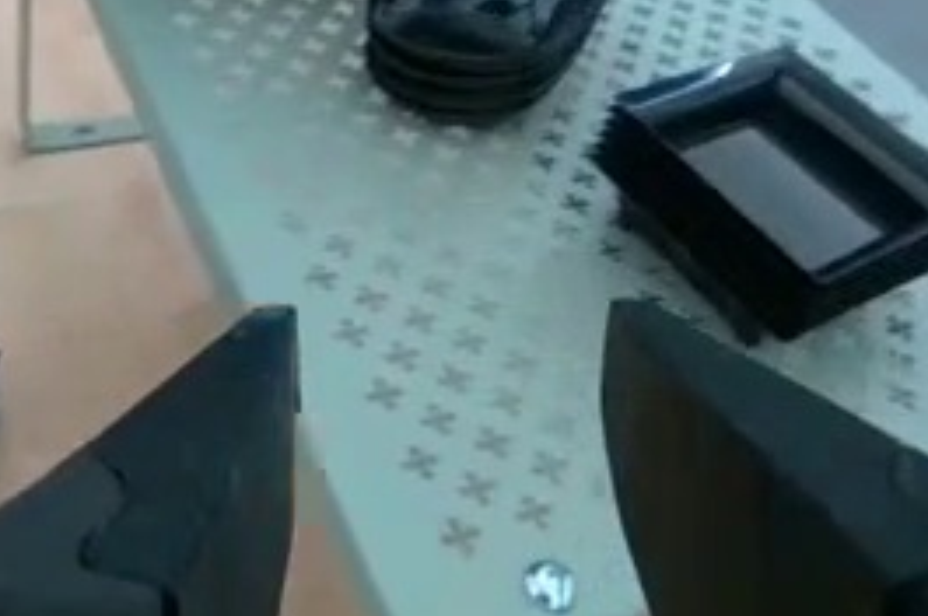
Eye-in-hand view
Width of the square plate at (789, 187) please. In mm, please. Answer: 63 mm
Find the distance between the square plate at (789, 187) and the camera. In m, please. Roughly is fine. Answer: 0.24 m
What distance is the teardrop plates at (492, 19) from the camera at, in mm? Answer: 293 mm
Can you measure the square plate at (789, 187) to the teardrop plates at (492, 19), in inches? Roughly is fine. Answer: 3 in
